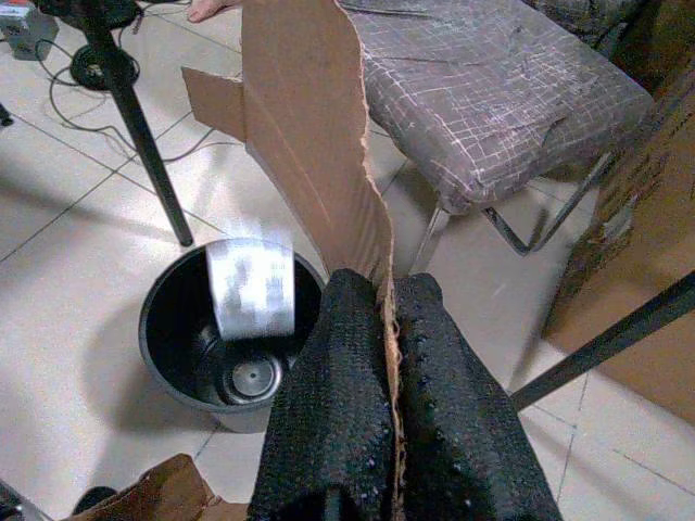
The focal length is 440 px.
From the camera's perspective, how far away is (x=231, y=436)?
0.734 metres

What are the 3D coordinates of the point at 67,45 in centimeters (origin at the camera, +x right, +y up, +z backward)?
(-77.9, 59.2, -123.6)

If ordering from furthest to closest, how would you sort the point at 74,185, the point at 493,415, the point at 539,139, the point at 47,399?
the point at 74,185 → the point at 47,399 → the point at 539,139 → the point at 493,415

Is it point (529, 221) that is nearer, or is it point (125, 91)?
point (125, 91)

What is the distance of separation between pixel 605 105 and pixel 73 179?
1.054 metres

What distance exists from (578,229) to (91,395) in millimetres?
1083

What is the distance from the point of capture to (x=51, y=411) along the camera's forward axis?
0.737 m

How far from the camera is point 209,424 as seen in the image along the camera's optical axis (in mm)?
745

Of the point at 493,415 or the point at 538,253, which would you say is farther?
the point at 538,253

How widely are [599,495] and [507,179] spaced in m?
0.584

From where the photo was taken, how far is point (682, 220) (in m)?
0.592

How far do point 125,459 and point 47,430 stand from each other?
0.465 feet

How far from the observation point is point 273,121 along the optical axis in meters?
0.153

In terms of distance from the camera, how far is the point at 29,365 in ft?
2.539

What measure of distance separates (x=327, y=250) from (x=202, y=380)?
2.217 feet

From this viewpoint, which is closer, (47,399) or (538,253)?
(47,399)

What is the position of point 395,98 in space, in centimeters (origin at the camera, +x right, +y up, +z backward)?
(6.9, 21.4, -59.8)

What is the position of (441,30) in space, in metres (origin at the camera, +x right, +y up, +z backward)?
(0.153, 0.358, -0.699)

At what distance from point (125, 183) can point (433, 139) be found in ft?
2.477

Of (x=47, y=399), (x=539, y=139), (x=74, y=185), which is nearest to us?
(x=539, y=139)

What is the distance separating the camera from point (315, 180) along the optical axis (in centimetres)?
13.9

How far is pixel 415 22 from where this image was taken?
70.6cm

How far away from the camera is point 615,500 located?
744 millimetres
